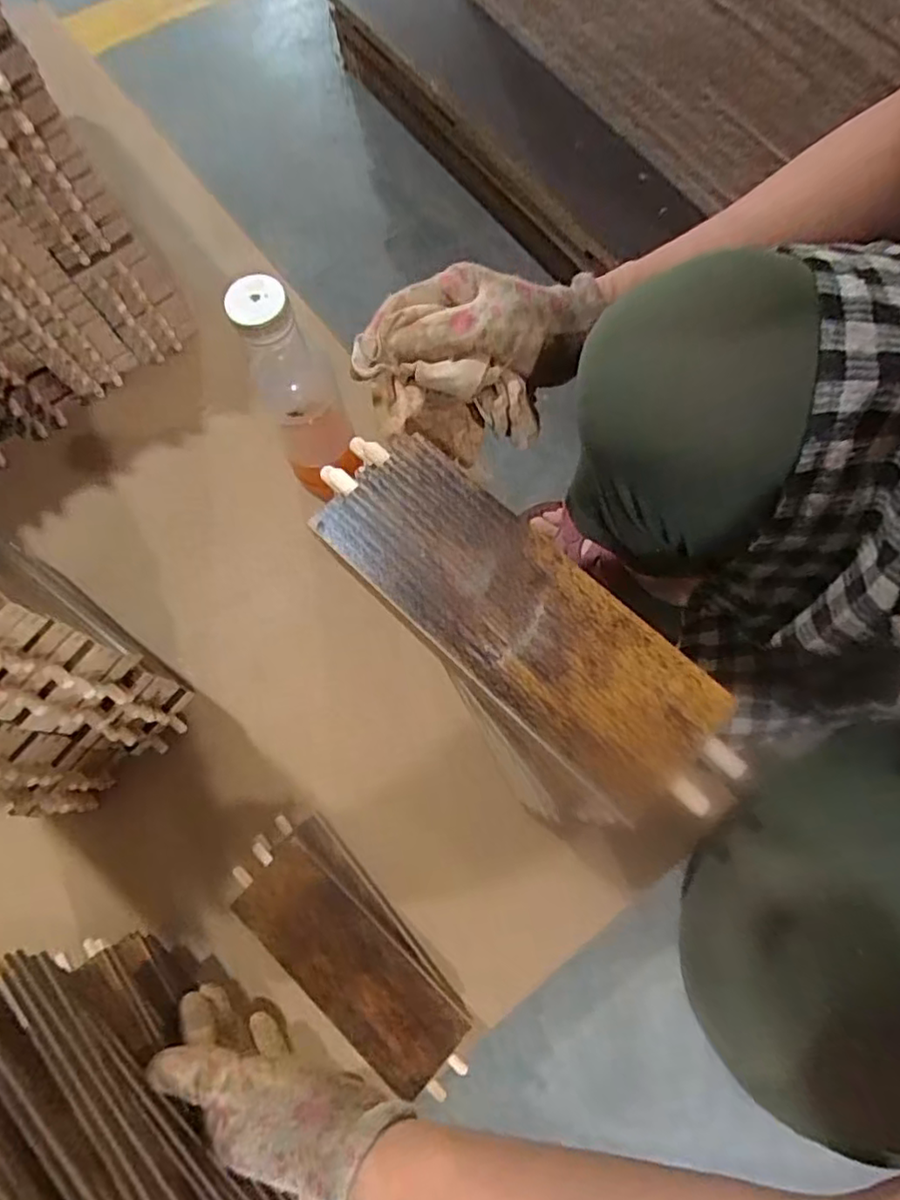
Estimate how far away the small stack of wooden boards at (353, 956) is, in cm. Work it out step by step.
Endpoints: (257, 838), (449, 1059)
Real size ≈ 20.8 cm
Apparent size = √((449 − 257)² + (1059 − 838)²) = 293 px
Focal length ≈ 640 px
Depth = focal length × real size / apparent size = 640 × 20.8 / 293 = 45.4 cm
